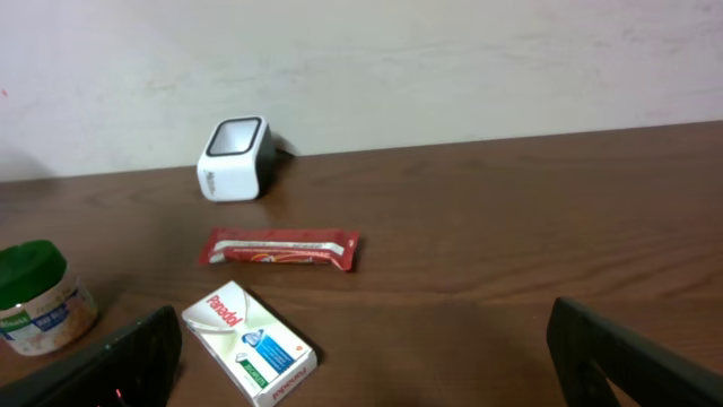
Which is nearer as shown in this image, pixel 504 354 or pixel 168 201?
pixel 504 354

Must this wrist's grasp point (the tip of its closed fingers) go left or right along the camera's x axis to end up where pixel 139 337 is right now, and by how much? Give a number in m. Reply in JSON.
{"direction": "left", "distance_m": 0.047}

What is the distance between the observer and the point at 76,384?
2.47 inches

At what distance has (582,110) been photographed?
550mm

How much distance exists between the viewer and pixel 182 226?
1.600ft

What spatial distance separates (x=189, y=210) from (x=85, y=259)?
5.29 inches

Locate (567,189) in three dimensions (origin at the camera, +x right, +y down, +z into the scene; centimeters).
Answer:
(25.2, -1.5, 43.8)

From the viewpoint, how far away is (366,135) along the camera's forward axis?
600 mm

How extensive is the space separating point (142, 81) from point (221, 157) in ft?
0.78

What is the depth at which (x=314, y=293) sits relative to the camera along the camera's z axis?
34.7 centimetres

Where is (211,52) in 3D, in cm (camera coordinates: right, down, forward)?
(-22.2, -22.6, 55.2)

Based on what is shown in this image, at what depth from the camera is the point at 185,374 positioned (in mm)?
288

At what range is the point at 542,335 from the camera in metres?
0.27

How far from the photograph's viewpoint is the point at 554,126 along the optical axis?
56.6cm

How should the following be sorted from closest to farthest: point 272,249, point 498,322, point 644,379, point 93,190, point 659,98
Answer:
point 644,379, point 498,322, point 272,249, point 659,98, point 93,190

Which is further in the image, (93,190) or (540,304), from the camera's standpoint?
(93,190)

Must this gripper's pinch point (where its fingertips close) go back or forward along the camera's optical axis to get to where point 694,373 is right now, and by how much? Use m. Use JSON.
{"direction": "back", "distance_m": 0.035}

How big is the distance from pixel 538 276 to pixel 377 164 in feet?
0.99

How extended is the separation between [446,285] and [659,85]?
46.8 cm

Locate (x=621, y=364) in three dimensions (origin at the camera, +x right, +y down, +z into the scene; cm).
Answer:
(5.1, 3.1, 7.0)

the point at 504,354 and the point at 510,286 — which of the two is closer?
the point at 504,354

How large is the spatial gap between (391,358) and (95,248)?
1.376 ft

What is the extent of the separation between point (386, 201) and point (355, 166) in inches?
4.73

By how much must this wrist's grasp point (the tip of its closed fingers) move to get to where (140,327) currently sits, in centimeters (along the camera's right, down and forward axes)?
(-4.9, -0.7, -1.3)

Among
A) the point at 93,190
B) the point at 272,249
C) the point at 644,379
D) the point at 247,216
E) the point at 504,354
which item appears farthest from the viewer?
the point at 93,190

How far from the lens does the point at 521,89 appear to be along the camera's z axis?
1.776 ft

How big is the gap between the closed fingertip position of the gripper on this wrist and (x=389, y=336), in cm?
21.2
